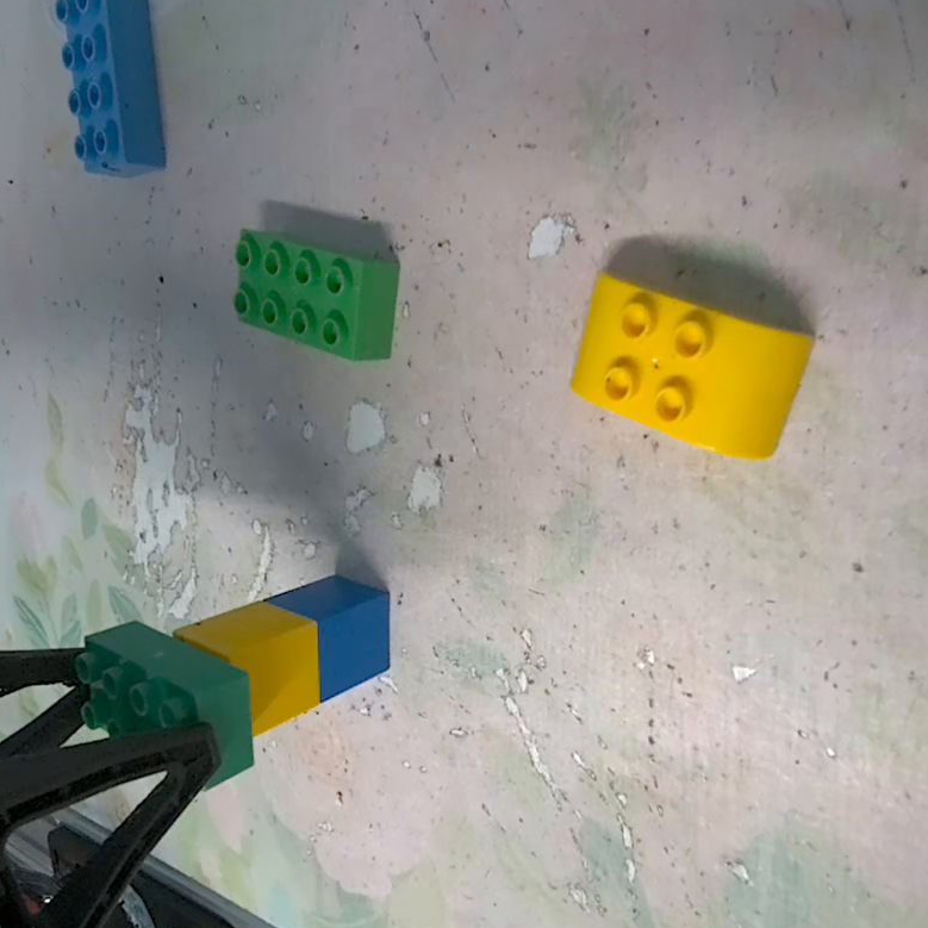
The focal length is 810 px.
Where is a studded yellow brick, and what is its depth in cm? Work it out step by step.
Pixel: (702, 373)
Edges: (582, 339), (791, 403)
Span in pixels = √((791 - 582)² + (403 - 339)²) = 219 px
Physical span ≈ 5.7 cm
Distance = focal length · physical span / span in pixels = 810 · 5.7 / 219 = 21.1 cm
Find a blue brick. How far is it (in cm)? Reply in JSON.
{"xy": [106, 11], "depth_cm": 32.3}
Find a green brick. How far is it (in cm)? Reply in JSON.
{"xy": [313, 293], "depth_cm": 28.4}
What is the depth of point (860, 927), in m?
0.23
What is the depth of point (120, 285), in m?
0.39
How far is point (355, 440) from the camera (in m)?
0.32
